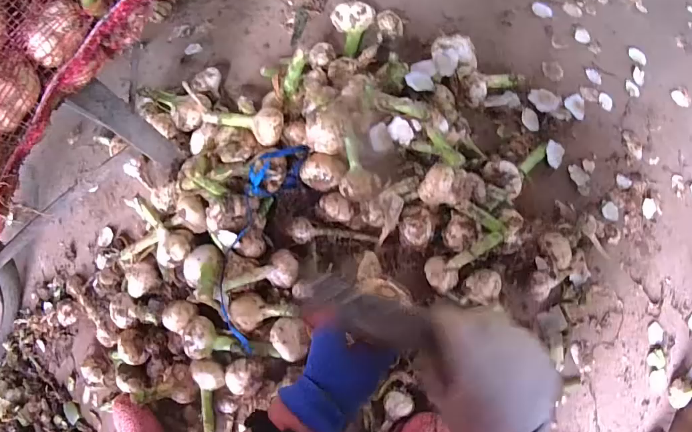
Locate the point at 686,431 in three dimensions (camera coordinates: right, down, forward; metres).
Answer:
(0.517, 0.289, 0.390)

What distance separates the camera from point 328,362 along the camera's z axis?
1.040 feet

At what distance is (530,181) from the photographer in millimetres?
535

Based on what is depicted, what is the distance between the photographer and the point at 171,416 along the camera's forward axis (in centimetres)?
53.7

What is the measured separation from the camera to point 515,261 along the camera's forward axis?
53.8cm

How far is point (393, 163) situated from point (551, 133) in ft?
0.850

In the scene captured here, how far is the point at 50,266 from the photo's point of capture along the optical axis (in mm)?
626

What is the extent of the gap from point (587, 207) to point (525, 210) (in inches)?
4.06

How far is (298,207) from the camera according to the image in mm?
593

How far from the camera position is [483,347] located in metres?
0.245

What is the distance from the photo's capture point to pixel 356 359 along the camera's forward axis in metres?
0.314

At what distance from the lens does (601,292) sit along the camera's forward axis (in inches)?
20.12

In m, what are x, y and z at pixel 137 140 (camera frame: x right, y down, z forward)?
(-0.274, -0.113, 0.493)

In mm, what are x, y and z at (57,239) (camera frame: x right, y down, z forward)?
(-544, 14, 638)
